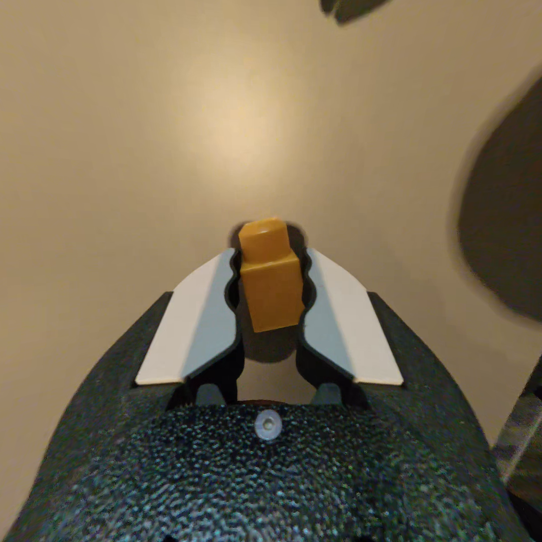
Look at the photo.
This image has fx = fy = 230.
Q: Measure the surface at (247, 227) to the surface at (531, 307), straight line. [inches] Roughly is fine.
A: A straight line from the surface at (247, 227) to the surface at (531, 307) would be 9 in long.
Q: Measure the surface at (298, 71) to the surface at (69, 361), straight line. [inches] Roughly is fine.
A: A straight line from the surface at (298, 71) to the surface at (69, 361) would be 9 in long.
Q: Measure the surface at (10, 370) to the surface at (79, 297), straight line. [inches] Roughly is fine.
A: A straight line from the surface at (10, 370) to the surface at (79, 297) would be 3 in long.
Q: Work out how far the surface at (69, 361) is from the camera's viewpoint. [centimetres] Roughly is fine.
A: The estimated depth of the surface at (69, 361) from the camera is 16 cm.
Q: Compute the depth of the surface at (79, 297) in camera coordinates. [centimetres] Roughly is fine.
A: Relative to the camera, the surface at (79, 297) sits at a depth of 15 cm.
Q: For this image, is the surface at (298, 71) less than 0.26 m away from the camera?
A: yes
